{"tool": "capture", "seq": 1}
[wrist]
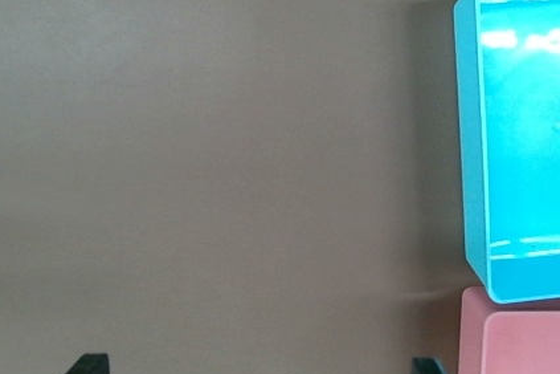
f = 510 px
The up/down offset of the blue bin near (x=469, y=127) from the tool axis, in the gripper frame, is seven centimetres up.
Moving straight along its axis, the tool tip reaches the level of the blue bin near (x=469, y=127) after thirty-seven centimetres.
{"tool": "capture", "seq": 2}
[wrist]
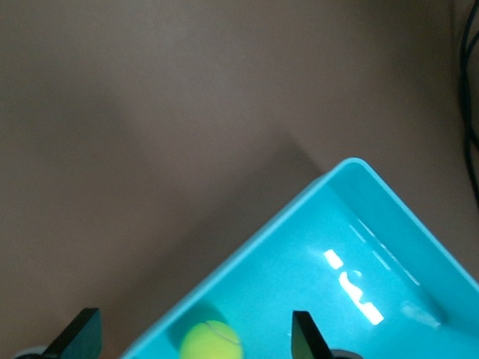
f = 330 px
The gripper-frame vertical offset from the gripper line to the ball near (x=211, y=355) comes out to eleven centimetres down.
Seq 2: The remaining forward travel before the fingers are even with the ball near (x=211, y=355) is fourteen centimetres.
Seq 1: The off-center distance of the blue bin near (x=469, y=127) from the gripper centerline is nineteen centimetres right.
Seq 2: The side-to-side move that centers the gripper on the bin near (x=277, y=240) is seven centimetres right.
